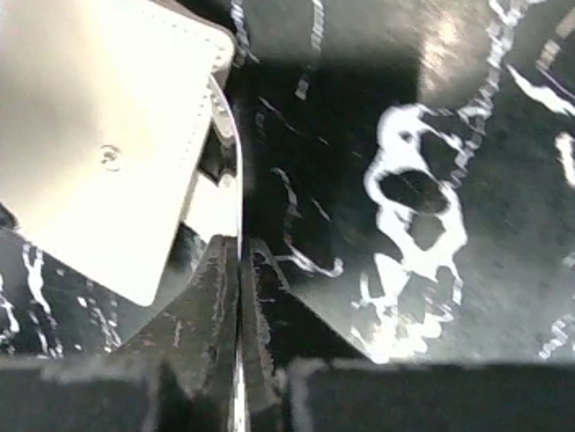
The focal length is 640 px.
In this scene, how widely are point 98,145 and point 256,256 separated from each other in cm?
7.7

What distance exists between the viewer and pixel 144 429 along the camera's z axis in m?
0.035

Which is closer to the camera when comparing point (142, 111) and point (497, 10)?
point (497, 10)

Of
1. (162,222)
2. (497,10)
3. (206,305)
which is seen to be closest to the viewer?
(206,305)

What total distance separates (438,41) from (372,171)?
37 mm

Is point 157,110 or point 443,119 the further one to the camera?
point 157,110

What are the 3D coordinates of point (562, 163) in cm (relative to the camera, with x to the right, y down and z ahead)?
(5.6, -1.1, 13.2)

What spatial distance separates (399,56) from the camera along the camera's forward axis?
0.460 feet

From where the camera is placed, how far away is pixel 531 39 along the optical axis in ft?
0.408

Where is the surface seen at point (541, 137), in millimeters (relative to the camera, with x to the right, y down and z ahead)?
(52, -16, 132)

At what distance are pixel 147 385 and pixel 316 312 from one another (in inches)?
6.09

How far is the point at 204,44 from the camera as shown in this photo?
15.6 cm

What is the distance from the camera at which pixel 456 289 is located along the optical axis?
159 mm

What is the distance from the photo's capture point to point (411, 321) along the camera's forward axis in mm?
172

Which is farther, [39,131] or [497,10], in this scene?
[39,131]

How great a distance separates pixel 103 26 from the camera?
0.538 ft

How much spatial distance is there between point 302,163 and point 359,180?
0.017 metres

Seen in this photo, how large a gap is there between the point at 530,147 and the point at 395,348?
0.070 m

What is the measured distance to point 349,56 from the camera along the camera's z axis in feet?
0.482

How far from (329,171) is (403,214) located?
2.1 centimetres

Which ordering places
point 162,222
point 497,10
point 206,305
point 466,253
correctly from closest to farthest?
point 206,305 < point 497,10 < point 466,253 < point 162,222

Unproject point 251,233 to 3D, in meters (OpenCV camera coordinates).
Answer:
(-0.011, 0.005, 0.189)

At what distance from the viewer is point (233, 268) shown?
124 millimetres
